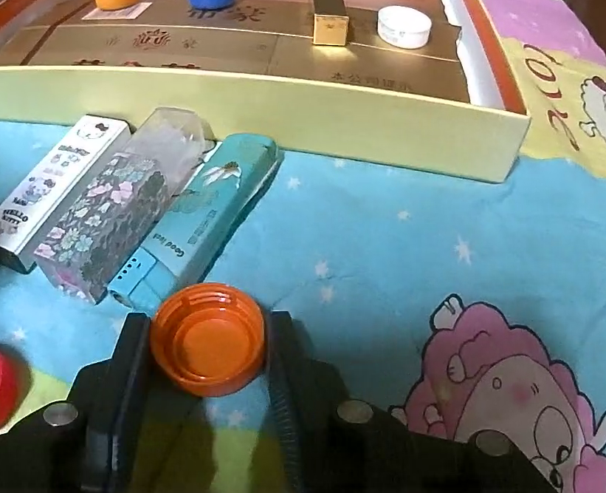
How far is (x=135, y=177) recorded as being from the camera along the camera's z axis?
14.2 cm

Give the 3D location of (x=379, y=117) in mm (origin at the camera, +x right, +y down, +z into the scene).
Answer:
(29, -45, 159)

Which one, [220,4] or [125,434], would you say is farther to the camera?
[220,4]

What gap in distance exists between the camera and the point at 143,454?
106 millimetres

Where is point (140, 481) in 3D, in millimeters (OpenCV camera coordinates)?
(-39, 62, 102)

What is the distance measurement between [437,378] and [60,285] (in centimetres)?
12.0

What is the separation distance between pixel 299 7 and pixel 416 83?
9.6cm

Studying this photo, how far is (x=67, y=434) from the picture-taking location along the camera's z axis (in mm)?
65

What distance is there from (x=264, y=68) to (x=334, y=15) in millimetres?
46

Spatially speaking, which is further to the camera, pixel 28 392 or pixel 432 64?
pixel 432 64

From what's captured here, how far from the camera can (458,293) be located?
0.468 feet

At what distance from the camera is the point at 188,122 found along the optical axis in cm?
16.3

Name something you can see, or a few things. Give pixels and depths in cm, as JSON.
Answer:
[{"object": "tray", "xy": [220, 105], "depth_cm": 16.5}]

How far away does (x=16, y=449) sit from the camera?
0.057 metres

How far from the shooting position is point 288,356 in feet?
0.322

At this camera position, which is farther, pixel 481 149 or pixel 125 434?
pixel 481 149

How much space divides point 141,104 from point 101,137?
2.1cm

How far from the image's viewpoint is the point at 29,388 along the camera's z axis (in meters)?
0.112
